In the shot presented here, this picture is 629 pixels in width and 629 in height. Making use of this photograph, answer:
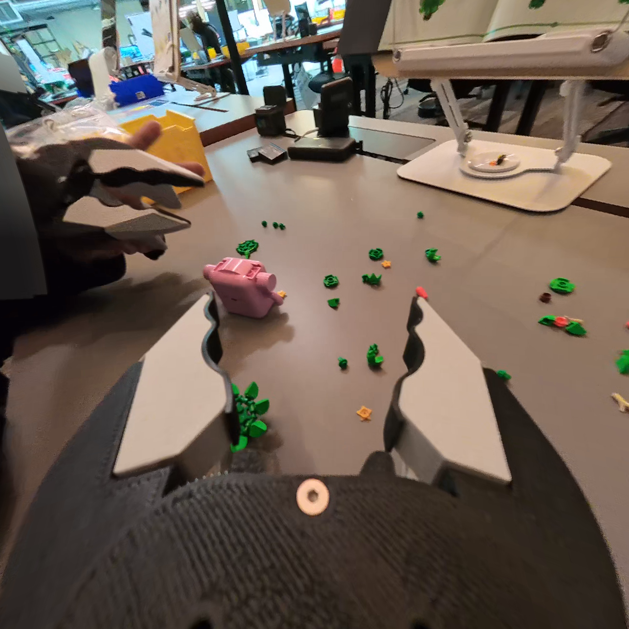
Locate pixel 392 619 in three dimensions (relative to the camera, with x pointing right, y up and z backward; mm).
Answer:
(11, -43, -37)

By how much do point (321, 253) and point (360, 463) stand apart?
227 millimetres

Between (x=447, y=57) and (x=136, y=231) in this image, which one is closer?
(x=136, y=231)

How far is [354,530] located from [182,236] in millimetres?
442

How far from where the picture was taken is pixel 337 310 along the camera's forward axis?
253mm

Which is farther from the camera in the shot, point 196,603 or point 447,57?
point 447,57

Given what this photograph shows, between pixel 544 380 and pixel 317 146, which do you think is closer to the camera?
pixel 544 380

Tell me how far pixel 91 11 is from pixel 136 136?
6930mm

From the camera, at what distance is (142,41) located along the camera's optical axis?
3986 millimetres

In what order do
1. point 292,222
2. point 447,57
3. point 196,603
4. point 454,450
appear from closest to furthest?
1. point 196,603
2. point 454,450
3. point 447,57
4. point 292,222

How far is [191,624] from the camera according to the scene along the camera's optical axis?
3.7 cm

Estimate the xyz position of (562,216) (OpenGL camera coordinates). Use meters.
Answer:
(0.270, 0.107, -0.288)

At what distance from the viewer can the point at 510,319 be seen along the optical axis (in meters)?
0.215

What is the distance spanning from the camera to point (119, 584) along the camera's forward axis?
0.131 ft

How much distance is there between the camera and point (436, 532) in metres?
0.045

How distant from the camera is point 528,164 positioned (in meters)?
0.358

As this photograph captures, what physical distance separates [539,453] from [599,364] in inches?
7.32

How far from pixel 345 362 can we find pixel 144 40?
620.2 centimetres

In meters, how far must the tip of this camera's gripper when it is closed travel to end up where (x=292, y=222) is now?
0.253

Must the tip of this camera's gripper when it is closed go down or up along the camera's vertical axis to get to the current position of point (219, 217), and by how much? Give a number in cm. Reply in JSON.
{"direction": "up", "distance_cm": 14.1}

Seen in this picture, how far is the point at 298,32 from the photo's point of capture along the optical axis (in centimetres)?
228.3

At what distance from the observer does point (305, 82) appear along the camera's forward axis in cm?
303.4

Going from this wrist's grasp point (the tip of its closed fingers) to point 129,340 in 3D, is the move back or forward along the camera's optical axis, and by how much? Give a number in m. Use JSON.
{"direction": "forward", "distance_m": 0.119}

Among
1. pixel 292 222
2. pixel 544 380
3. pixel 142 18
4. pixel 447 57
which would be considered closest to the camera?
pixel 544 380

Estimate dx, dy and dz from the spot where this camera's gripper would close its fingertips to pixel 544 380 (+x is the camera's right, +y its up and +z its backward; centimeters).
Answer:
(15.7, -5.9, -2.7)

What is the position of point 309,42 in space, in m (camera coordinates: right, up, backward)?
(-0.037, 1.967, -1.910)

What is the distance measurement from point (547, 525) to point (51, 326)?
437 millimetres
